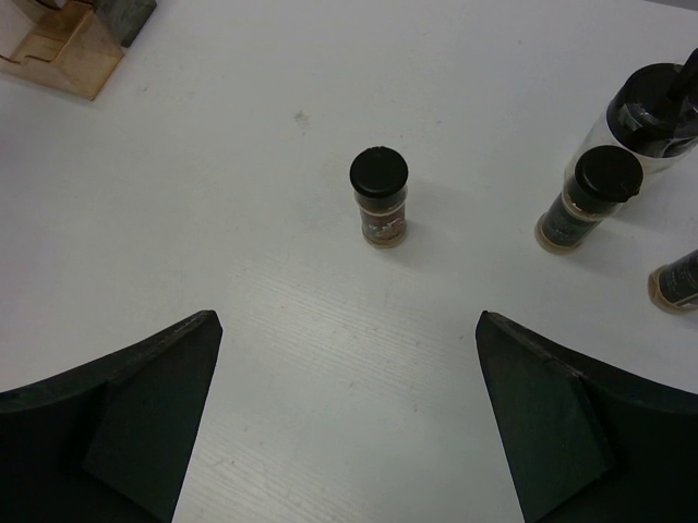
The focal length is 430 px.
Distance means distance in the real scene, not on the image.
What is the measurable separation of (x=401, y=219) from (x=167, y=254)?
0.744 feet

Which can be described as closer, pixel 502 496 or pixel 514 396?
pixel 514 396

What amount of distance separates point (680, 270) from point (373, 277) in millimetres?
228

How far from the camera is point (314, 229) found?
0.401 metres

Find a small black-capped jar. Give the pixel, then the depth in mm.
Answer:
(377, 197), 295 mm

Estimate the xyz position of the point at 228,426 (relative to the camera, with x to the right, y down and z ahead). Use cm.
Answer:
(-9.6, 13.7, 35.2)

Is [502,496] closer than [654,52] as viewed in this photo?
Yes

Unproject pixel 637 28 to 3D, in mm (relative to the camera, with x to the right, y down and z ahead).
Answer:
(296, -234, 430)

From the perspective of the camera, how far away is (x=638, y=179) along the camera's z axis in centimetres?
27.0

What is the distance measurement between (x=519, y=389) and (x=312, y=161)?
34.9cm

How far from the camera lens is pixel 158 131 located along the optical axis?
462 millimetres

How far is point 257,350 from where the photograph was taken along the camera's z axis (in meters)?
0.370

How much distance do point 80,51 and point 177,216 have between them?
0.700ft

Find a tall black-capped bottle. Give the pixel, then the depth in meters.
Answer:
(653, 109), 0.277 meters

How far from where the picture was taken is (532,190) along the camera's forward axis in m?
0.387

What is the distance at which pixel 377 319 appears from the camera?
0.366m

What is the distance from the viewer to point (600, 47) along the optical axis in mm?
428

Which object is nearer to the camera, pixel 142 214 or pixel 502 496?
pixel 502 496

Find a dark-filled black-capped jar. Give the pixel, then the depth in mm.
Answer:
(584, 201), 286 mm

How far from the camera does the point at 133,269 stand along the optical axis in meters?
0.411
